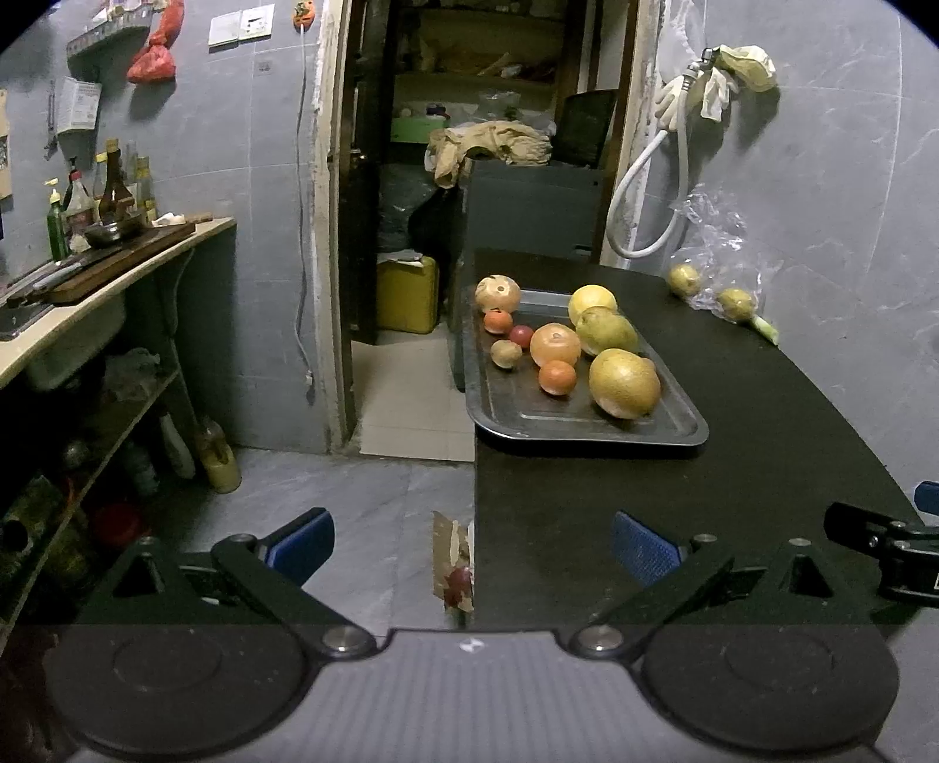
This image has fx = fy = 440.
Q: Does a 20 inches opening suffice to grasp the yellow container at (405,287) across its width?
A: Yes
Q: I'm trying to figure out if the yellow container at (405,287) or the tray at (506,404) is closer to the camera. Which?
A: tray
